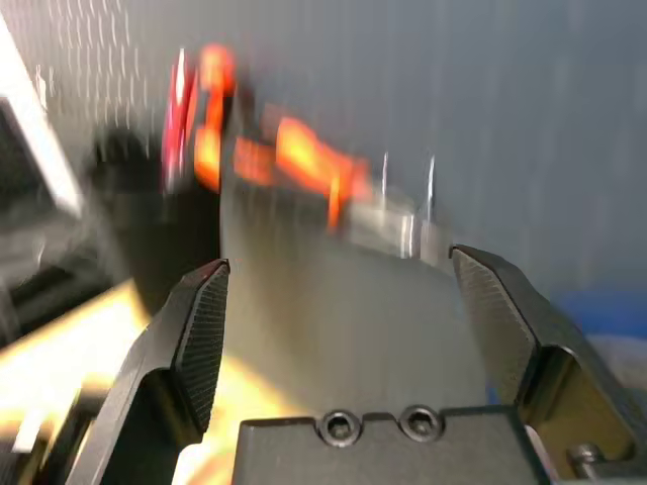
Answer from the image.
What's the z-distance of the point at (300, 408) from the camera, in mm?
Roughly 431 millimeters.
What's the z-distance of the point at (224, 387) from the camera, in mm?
Roughly 471 millimeters.
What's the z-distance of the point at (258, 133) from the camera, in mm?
Roughly 280 millimeters.
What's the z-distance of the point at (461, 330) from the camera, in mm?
Roughly 253 millimeters.
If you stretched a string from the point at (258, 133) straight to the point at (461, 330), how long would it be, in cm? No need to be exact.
Estimated: 19 centimeters.
